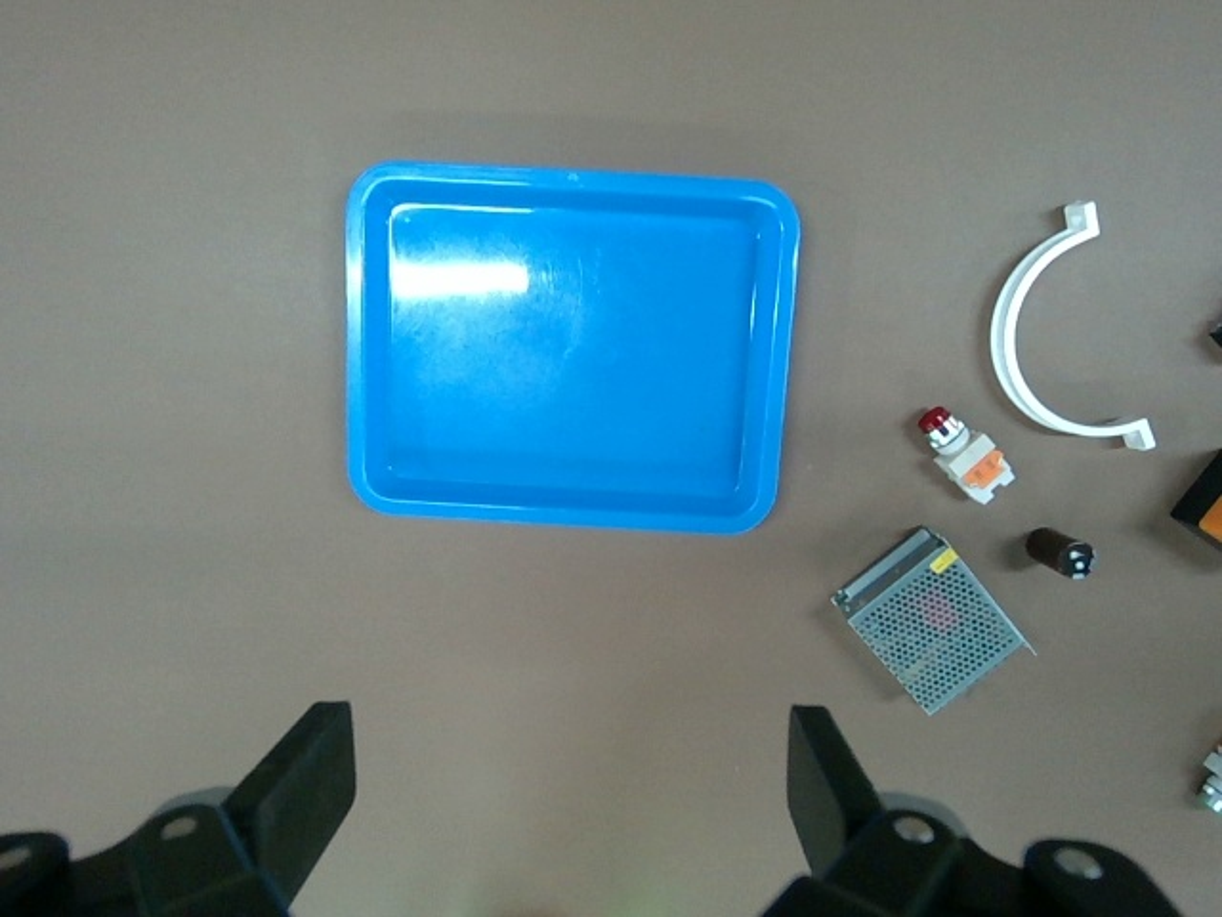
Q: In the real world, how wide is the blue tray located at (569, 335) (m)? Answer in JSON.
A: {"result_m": 0.332}
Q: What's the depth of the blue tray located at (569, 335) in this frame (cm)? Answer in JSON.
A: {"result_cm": 58.1}
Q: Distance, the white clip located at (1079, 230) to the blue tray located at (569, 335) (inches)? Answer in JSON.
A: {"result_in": 15.4}
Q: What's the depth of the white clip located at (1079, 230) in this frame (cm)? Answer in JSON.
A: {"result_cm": 54.8}
